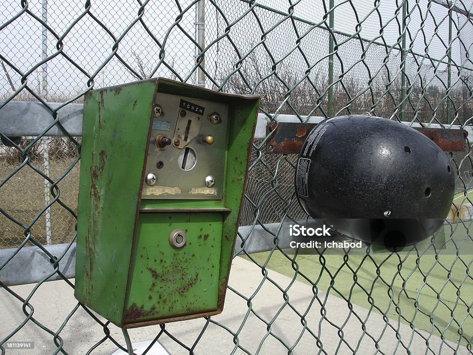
Query: From where this photo was taken, how far away is the rusty metal bracket at (300,132)?
Result: 100.8 cm, roughly.
Query: Please tell me how long the rusty metal bracket at (300,132) is.
Result: Roughly 32.5 cm at its longest.
Query: Could you estimate how far the metal faceplate at (185,149) is from the camera?
Result: The depth is 82.0 cm.
Query: What width must the gripper clear to close on the metal faceplate at (185,149)?
Result: I'd say 10.0 cm.
Query: Measure longest side of the green metal token box at (160,199).
Result: close to 32.1 cm
Query: Can I get the width of the green metal token box at (160,199)?
Result: roughly 20.8 cm
Query: I'm wondering how far the green metal token box at (160,199) is from the rusty metal bracket at (300,132).
Result: I'd say 31.0 cm.
